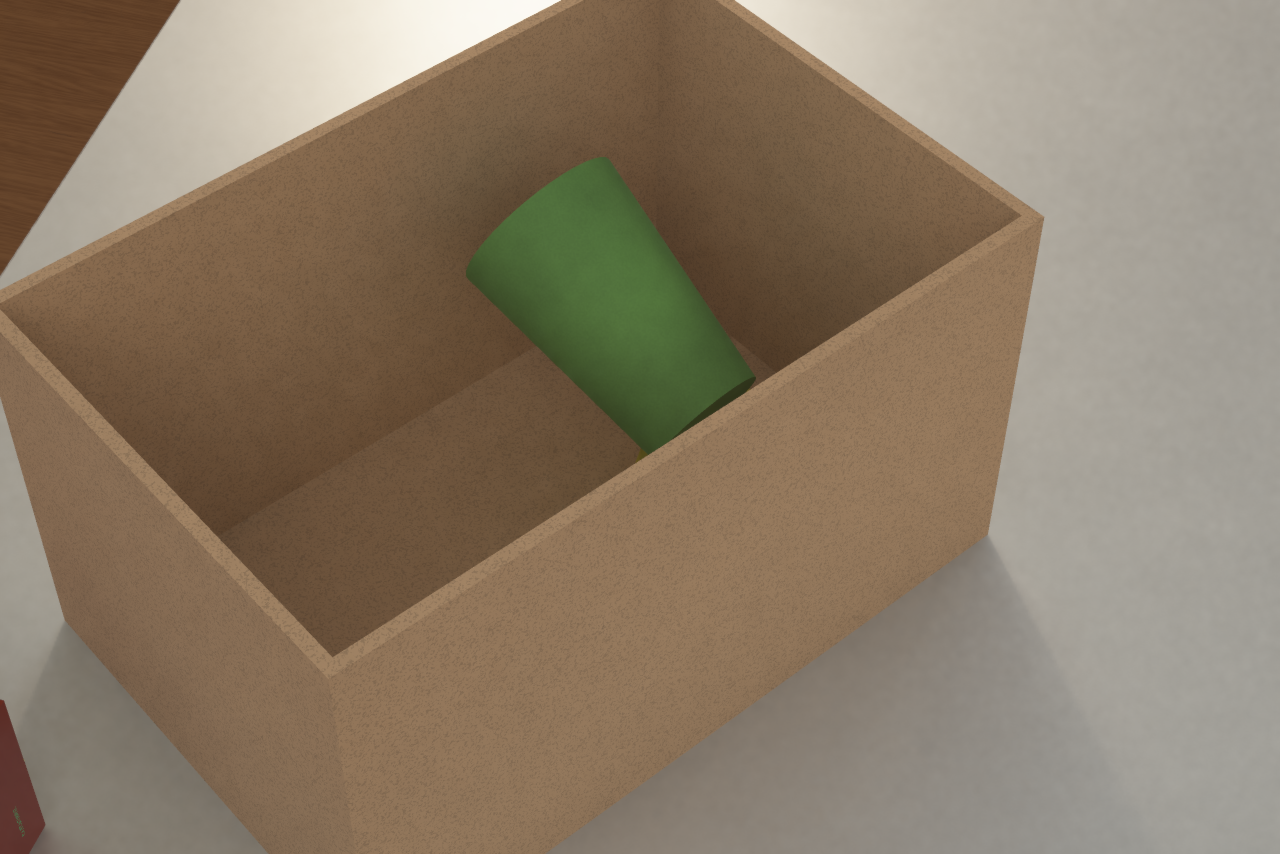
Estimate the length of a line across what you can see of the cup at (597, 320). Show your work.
Actual size ≈ 5.9 cm
Endpoints: (547, 355), (680, 265)
Size in pixels = √((680 − 547)² + (355 − 265)²) = 161 px
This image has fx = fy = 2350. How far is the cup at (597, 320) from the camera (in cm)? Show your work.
Depth = focal length × actual size / size in pixels = 2350 × 5.9 / 161 = 86.1 cm
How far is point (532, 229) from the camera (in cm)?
84.3
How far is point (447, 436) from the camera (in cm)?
95.9
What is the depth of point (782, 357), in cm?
97.4
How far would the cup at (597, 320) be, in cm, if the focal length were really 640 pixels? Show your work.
Depth = focal length × actual size / size in pixels = 640 × 5.9 / 161 = 23.5 cm
